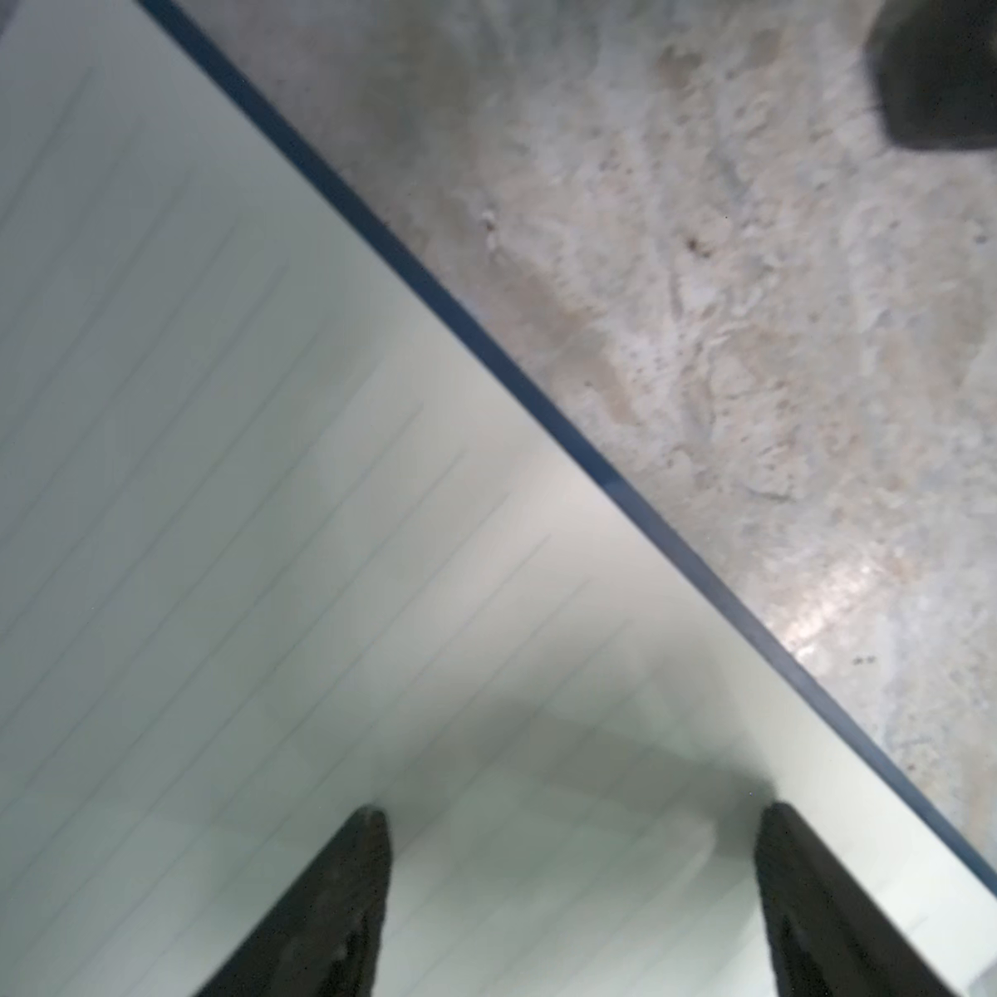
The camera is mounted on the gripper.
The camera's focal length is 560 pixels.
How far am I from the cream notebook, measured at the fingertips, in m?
Estimated at 0.071 metres.
